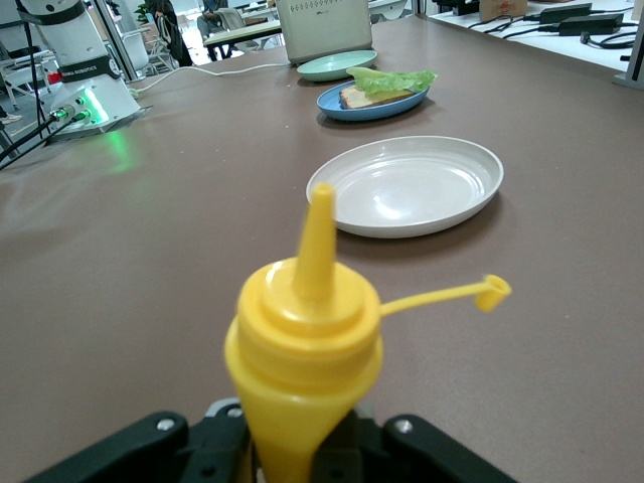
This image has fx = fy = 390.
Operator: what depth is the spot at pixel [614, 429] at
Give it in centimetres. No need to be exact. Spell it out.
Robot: nineteen centimetres
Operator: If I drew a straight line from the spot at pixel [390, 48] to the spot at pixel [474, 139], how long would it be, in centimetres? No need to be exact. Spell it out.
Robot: seventy-one centimetres
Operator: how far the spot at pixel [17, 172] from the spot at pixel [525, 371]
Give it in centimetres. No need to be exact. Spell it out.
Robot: ninety-six centimetres
